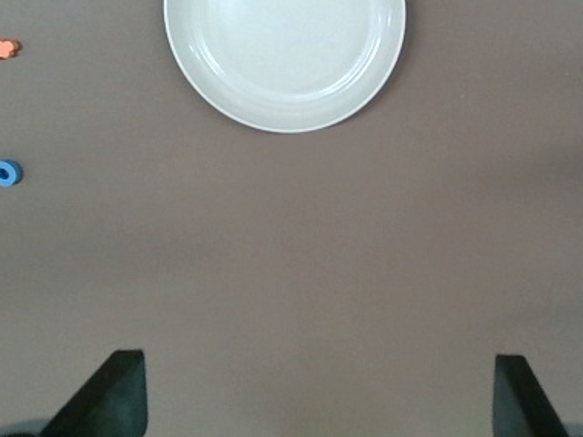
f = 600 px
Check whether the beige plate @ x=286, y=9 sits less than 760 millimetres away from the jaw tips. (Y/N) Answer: Y
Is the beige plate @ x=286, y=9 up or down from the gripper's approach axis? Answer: up
